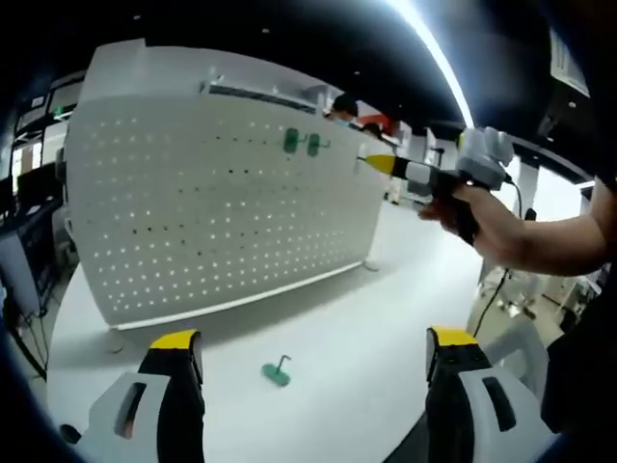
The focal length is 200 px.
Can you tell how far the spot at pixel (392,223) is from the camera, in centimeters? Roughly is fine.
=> 121cm
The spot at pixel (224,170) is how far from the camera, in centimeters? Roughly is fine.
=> 27cm
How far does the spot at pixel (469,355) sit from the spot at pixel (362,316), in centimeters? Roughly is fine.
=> 36cm
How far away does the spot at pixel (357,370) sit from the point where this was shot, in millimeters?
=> 273mm
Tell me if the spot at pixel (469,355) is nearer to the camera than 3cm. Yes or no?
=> No
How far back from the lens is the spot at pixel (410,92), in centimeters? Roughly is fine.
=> 274cm
